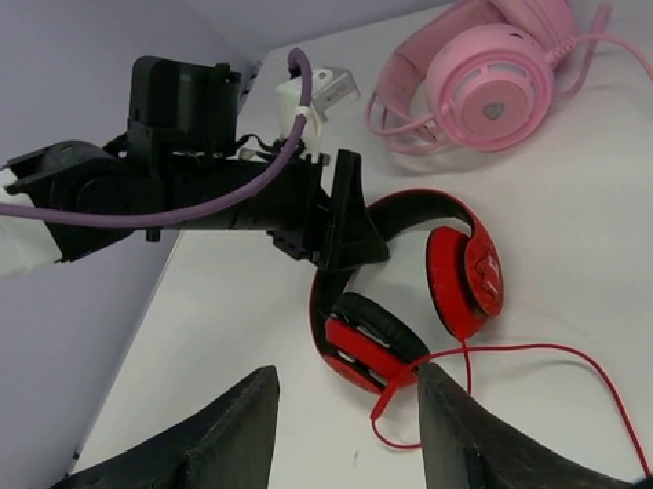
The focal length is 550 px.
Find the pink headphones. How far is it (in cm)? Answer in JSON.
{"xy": [484, 58], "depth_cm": 41.7}
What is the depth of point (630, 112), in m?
0.43
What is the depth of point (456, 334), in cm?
38.7
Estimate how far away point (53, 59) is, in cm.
68.7
